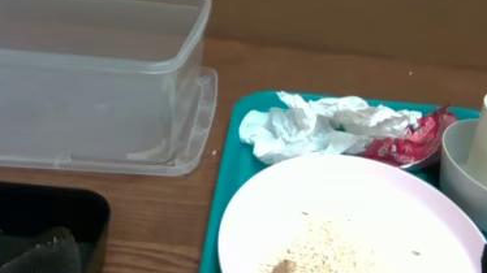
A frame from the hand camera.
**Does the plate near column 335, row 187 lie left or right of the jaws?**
Right

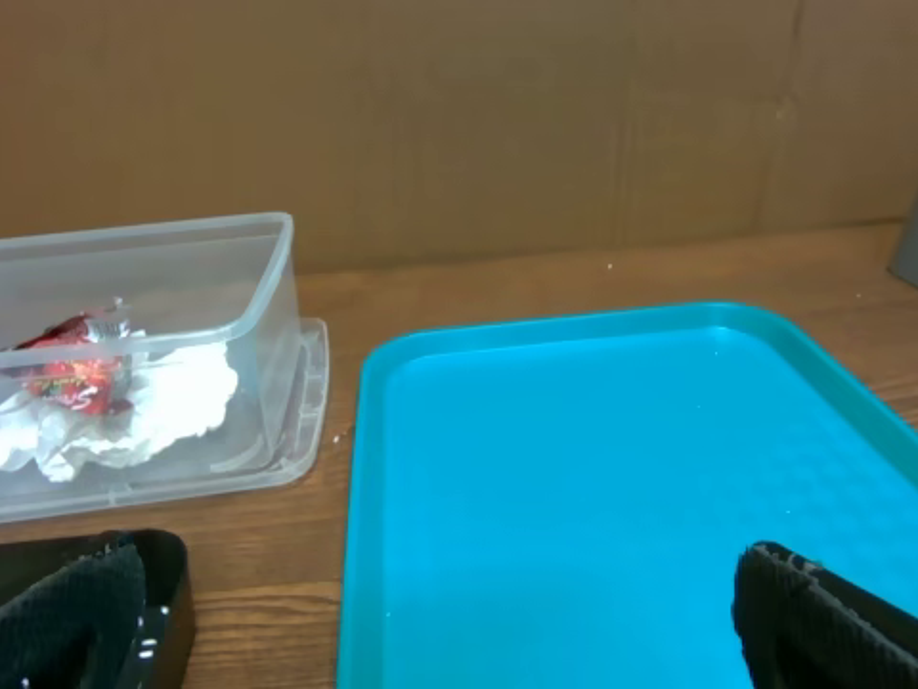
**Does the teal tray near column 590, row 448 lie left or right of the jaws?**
Right

